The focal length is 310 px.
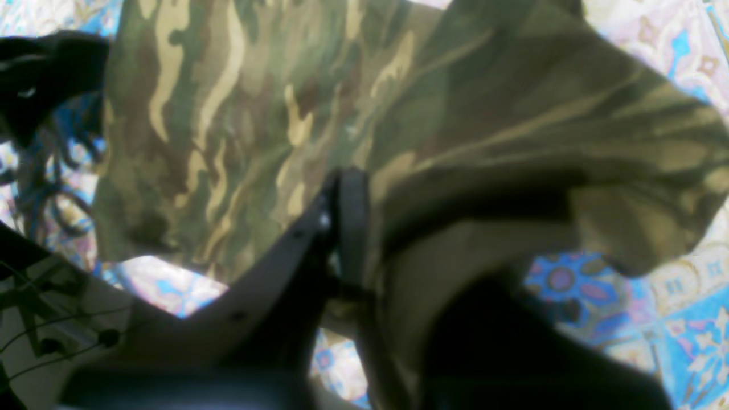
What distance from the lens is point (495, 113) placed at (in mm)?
167

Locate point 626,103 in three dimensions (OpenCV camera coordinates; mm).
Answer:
(138, -54, 164)

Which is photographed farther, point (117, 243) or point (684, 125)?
point (117, 243)

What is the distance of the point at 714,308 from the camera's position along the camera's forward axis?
19.0 centimetres

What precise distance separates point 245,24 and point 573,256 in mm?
246

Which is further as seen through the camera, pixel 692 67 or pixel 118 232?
pixel 118 232

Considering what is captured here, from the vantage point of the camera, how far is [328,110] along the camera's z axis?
19.5 centimetres

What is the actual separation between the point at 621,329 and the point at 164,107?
32.6cm

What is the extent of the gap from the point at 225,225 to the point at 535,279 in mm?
210

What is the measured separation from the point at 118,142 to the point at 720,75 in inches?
14.22

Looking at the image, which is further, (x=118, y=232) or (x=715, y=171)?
(x=118, y=232)

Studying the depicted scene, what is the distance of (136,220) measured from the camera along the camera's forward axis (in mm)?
218

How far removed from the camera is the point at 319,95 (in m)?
0.19

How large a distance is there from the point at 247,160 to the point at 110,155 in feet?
0.31

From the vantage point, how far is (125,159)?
20.7 centimetres

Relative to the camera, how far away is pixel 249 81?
0.626 ft

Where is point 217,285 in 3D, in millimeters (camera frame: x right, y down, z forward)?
(-115, 62, 243)

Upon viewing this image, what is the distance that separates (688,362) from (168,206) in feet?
1.18

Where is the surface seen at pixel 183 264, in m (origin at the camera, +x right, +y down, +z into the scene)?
(-0.139, 0.045, 0.237)

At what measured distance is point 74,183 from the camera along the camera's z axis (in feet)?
0.81

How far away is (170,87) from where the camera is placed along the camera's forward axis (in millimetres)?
196
